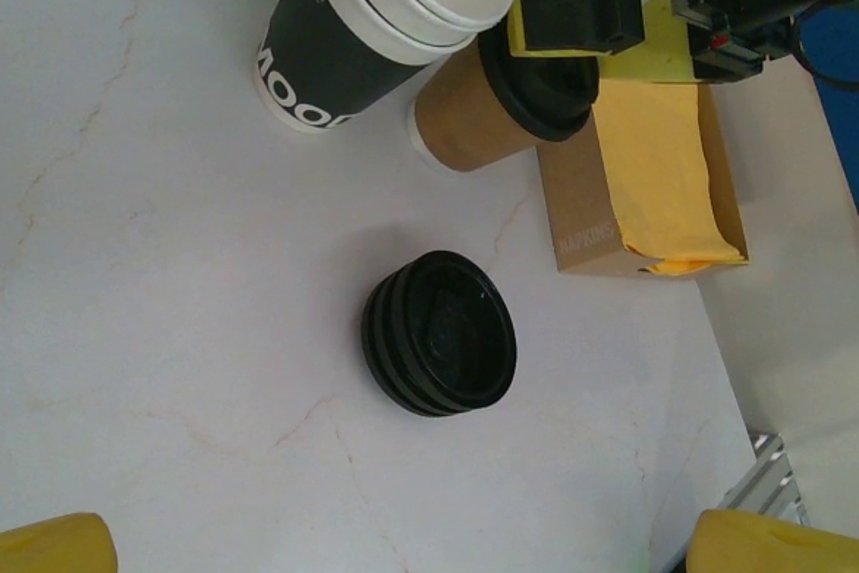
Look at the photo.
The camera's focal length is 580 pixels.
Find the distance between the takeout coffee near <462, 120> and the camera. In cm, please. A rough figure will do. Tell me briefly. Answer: Its depth is about 34 centimetres.
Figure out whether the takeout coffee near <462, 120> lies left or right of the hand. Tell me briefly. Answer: From what I can see, right.
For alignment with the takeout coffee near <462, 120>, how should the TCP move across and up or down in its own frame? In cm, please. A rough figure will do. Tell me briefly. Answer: You'd move 4 centimetres right and 3 centimetres up.
